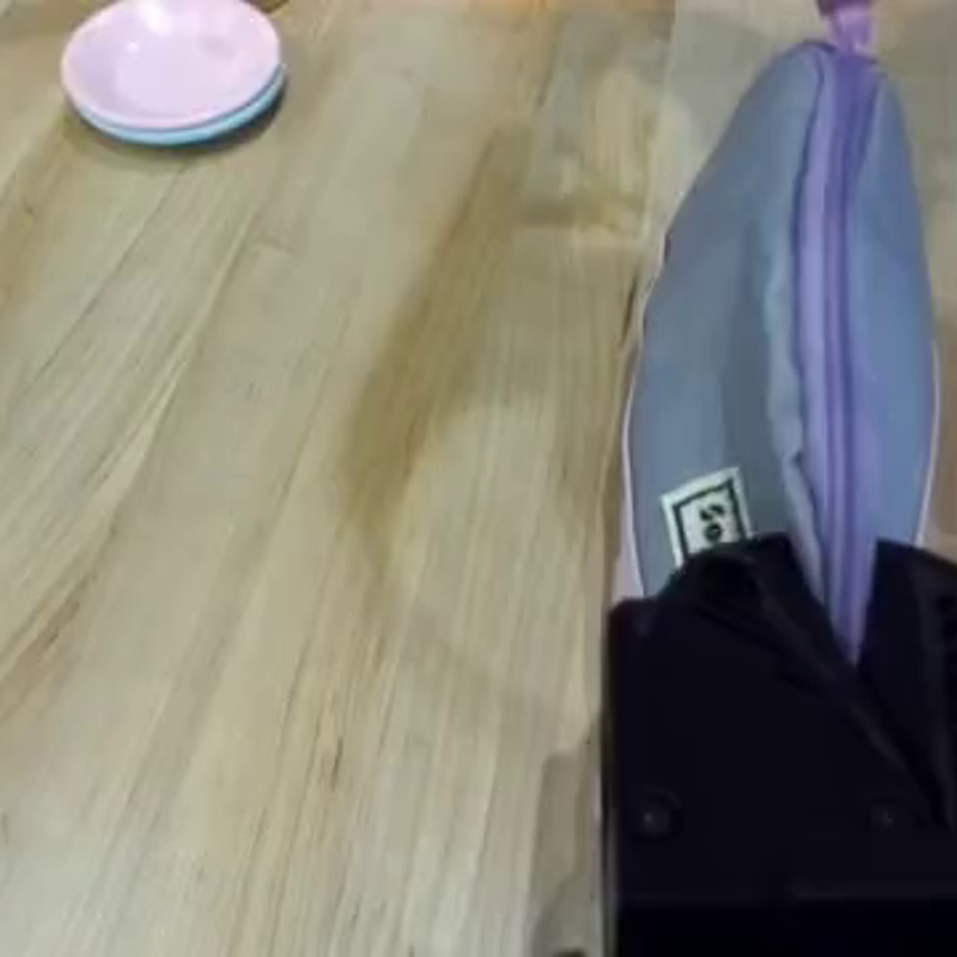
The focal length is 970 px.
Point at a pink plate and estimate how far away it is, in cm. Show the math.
Location: (174, 62)
Endpoints: (62, 65), (277, 65)
Apparent size = 277 - 62 = 215 px
Actual size ≈ 7.8 cm
Depth = focal length · actual size / apparent size = 970 · 7.8 / 215 = 35.2 cm
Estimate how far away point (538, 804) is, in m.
0.24
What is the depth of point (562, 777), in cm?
24.8
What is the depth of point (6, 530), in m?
0.28
